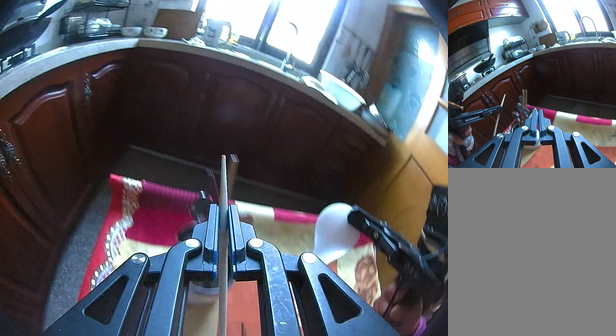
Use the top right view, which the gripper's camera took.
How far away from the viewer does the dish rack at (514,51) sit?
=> About 49.3 inches.
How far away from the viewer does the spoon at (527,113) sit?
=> About 9.5 inches.
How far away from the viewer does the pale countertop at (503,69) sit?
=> About 30.9 inches.
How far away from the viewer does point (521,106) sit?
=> About 10.7 inches.
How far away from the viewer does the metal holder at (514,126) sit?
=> About 10.8 inches.
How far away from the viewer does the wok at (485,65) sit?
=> About 31.1 inches.
